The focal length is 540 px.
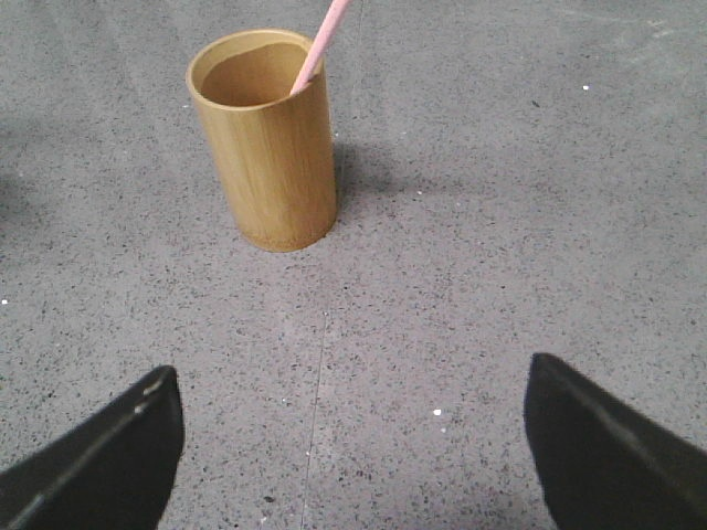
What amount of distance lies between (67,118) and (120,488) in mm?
508

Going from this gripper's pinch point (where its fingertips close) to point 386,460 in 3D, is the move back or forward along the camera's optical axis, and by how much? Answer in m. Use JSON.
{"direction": "forward", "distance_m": 0.187}

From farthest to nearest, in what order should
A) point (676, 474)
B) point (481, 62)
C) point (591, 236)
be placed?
point (481, 62) → point (591, 236) → point (676, 474)

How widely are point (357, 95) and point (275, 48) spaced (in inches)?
6.88

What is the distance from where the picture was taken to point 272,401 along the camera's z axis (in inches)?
12.93

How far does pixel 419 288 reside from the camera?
374 millimetres

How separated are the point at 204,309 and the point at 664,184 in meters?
0.358

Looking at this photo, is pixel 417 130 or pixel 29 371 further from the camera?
pixel 417 130

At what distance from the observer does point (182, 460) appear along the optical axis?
0.110 meters

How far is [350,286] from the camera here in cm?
37.8

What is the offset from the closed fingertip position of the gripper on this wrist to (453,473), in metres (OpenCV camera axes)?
(0.053, 0.088, 0.181)

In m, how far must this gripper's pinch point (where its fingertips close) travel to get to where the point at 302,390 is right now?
0.224

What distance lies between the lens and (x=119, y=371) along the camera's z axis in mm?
345

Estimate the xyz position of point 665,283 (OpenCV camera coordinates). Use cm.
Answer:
(21.2, 2.1, 36.8)

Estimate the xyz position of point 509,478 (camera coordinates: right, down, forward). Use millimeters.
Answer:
(86, 122, 295)

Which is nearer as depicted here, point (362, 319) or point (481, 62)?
point (362, 319)

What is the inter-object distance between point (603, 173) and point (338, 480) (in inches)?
12.26

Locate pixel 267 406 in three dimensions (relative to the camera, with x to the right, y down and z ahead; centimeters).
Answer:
(-4.9, 9.2, 32.6)

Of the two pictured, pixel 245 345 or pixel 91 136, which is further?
pixel 91 136

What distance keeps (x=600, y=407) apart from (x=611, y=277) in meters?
0.315

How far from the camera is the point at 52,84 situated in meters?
0.547

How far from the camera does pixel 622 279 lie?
37.2cm

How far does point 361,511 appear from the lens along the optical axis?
288mm

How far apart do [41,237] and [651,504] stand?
0.446 m

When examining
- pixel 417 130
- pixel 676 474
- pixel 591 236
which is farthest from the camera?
pixel 417 130

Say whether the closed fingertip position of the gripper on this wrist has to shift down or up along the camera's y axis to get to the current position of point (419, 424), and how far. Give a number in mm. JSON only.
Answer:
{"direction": "down", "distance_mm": 68}

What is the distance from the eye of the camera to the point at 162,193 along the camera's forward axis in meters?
0.444
